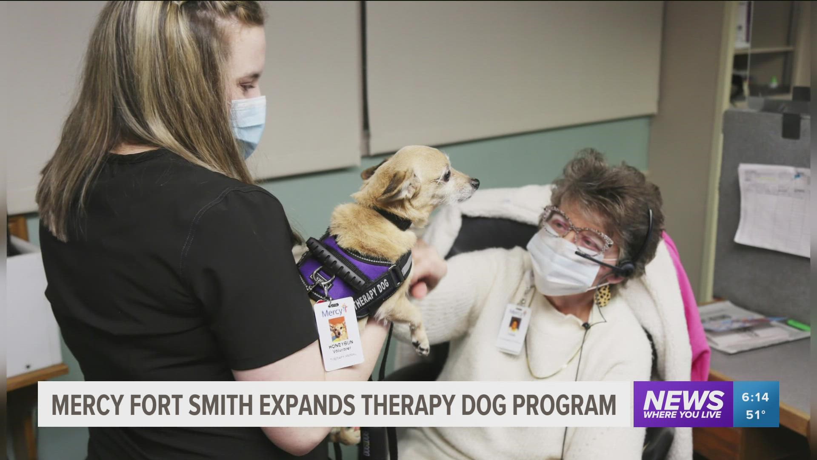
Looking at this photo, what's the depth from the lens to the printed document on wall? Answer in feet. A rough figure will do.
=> about 7 ft
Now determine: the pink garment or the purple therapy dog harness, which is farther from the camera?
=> the pink garment
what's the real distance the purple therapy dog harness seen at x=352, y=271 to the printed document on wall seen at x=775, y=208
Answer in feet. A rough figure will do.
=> about 4 ft
